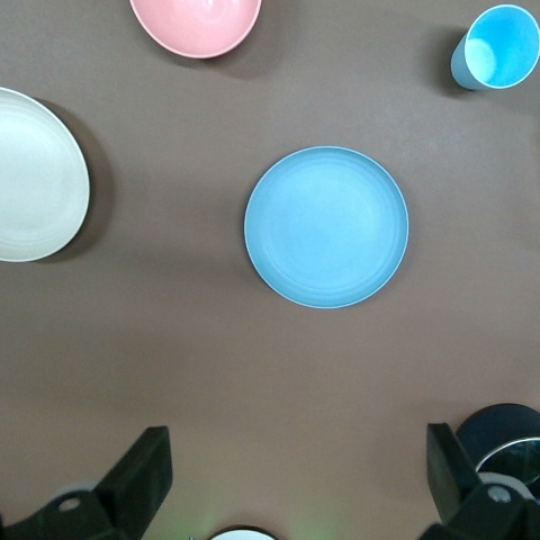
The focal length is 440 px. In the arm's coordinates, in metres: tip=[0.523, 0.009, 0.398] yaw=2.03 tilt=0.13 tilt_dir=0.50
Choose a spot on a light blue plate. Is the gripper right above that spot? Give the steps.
Light blue plate: pixel (326, 226)
Going straight down, the gripper lands at: (315, 240)
Gap right in the image: about 0.014 m
Gap up in the image: about 0.018 m
Image right, in the arm's axes = (cos(yaw), sin(yaw)) = (cos(2.03), sin(2.03)) = (-0.443, 0.896)
Image up, in the arm's axes = (-sin(yaw), cos(yaw)) = (-0.896, -0.443)
Move = gap right * image right + gap up * image up = 0.014 * (-0.443, 0.896) + 0.018 * (-0.896, -0.443) = (-0.022, 0.005) m
Goal = tip + move = (0.523, 0.009) + (-0.022, 0.005) = (0.501, 0.014) m
Length of the move = sqrt((-0.022)^2 + 0.005^2) = 0.023 m
Lined up (within 0.02 m)? 0.023 >= 0.02, so no
